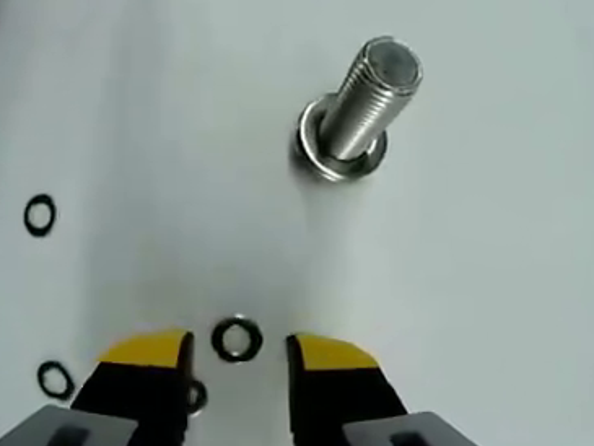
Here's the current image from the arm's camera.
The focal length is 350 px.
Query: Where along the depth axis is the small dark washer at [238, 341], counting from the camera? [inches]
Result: ~5.0 inches
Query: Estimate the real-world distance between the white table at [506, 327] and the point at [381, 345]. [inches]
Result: ~2.9 inches
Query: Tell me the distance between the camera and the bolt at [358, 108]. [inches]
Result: ~3.8 inches
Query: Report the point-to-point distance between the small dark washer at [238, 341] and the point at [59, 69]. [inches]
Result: ~6.2 inches
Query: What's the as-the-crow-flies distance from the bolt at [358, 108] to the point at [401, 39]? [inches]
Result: ~4.1 inches
